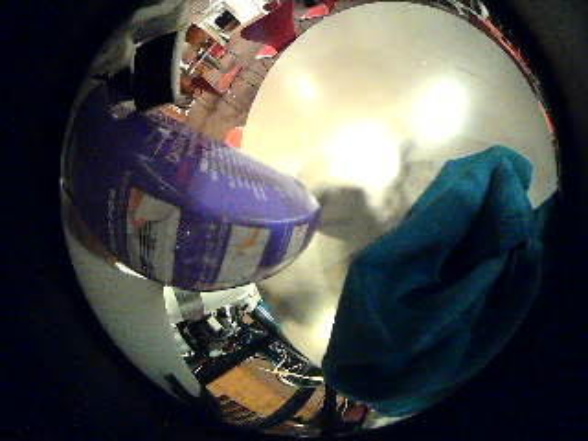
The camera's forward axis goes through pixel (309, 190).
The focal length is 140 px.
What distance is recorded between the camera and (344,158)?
0.140 metres

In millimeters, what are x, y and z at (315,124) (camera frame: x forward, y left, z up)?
(163, -3, 73)

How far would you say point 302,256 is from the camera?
0.138 m

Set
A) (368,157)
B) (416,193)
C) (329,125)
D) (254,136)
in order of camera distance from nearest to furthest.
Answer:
(416,193), (368,157), (329,125), (254,136)

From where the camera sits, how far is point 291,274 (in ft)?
0.453

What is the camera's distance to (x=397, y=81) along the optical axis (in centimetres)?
13.0

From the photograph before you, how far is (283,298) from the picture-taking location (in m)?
0.135

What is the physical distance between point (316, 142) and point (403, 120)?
0.326ft

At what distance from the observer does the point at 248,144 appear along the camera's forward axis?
20.6cm

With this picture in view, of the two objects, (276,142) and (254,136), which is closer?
(276,142)

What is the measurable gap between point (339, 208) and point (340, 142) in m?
0.070

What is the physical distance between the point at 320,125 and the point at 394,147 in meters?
0.087

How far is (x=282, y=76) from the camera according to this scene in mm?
215

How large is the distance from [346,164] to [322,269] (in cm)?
11.1

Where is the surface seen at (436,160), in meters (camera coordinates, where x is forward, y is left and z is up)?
(0.103, -0.119, 0.022)

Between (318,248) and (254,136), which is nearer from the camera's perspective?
(318,248)

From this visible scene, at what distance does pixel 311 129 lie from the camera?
0.535 ft

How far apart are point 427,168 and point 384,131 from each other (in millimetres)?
56

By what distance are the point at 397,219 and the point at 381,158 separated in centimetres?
5.9

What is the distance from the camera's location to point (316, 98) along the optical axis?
17.0 cm

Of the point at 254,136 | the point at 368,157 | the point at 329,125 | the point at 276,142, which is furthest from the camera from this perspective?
the point at 254,136

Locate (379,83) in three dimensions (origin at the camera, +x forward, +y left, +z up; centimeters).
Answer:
(13.9, -8.5, 12.6)

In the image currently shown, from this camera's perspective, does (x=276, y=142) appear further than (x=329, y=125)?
Yes
